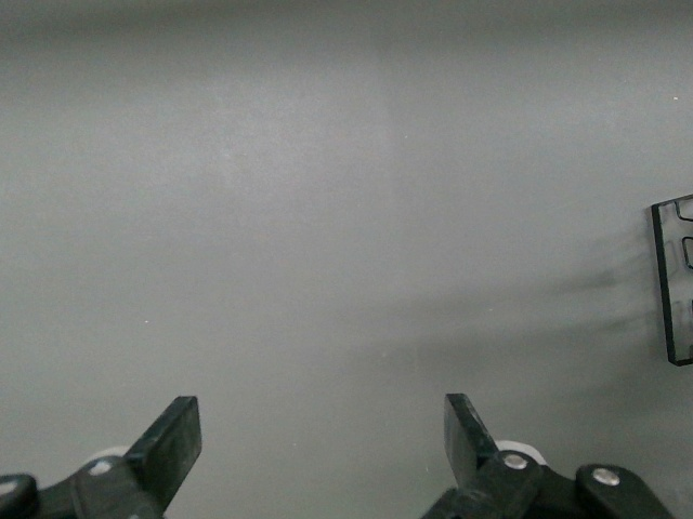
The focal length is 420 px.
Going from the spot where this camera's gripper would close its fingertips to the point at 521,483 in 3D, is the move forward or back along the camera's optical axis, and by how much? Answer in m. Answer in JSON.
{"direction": "back", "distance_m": 0.067}

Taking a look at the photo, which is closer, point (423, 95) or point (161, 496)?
point (161, 496)

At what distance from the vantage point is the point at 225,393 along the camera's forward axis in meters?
0.585

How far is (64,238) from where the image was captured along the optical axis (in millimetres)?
555

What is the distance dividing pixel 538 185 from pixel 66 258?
635 mm

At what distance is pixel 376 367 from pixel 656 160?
459 mm

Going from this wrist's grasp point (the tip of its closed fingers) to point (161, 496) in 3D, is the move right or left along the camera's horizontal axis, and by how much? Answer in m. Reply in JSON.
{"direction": "left", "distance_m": 0.045}

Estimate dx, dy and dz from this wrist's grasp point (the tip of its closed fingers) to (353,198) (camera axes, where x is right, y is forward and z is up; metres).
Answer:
(0.015, 0.385, 0.148)

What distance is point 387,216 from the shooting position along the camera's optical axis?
1.812 ft

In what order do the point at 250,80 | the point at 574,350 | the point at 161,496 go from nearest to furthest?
the point at 161,496
the point at 250,80
the point at 574,350

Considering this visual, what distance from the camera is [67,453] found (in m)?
0.597

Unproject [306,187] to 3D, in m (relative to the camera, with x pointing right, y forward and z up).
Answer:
(-0.056, 0.547, 0.100)

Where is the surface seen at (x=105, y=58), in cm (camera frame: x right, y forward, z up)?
(-30.8, 52.5, 26.0)

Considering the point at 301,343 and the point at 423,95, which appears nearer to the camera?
the point at 423,95

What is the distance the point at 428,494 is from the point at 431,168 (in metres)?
0.463

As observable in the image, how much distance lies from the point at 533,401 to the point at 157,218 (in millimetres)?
572

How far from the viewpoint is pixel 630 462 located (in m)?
0.598

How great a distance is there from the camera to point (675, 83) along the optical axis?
0.529m

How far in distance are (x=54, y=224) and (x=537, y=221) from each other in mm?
641

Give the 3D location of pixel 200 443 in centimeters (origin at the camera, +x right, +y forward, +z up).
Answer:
(-5.6, 15.8, -6.8)

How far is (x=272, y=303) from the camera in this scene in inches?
22.37

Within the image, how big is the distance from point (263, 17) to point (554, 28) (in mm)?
364

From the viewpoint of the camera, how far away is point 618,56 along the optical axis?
0.525 meters

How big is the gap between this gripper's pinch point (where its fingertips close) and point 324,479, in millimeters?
504

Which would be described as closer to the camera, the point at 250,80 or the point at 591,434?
the point at 250,80

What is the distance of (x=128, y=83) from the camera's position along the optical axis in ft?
1.735

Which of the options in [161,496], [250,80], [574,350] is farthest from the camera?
[574,350]
